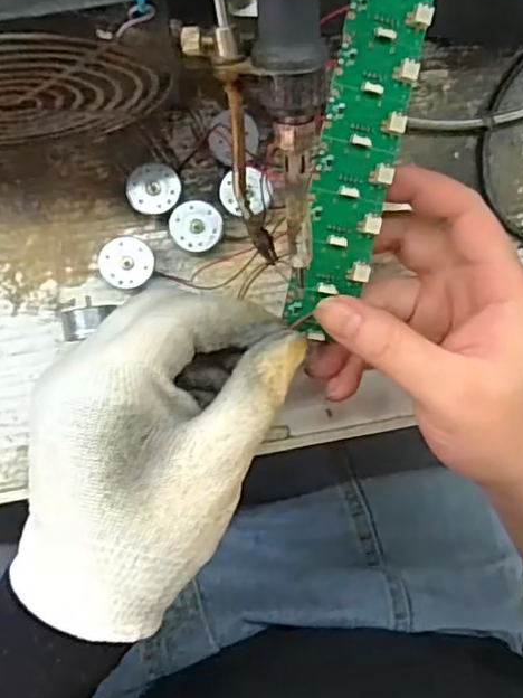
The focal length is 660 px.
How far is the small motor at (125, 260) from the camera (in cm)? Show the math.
Edges: (96, 264), (155, 264)
Physical size: about 2.6 cm
Size in the image = 155 - 96 = 59 px
Distance from the camera = focal length * physical size / size in the image = 660 * 2.6 / 59 = 29.1 cm
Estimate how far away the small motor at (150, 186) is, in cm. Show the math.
Edges: (125, 189), (182, 189)
Physical size: about 2.6 cm
Size in the image = 182 - 125 = 57 px
Distance from the camera = focal length * physical size / size in the image = 660 * 2.6 / 57 = 30.1 cm
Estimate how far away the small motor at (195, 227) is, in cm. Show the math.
Edges: (167, 227), (224, 227)
Physical size: about 2.6 cm
Size in the image = 224 - 167 = 57 px
Distance from the camera = focal length * physical size / size in the image = 660 * 2.6 / 57 = 30.1 cm
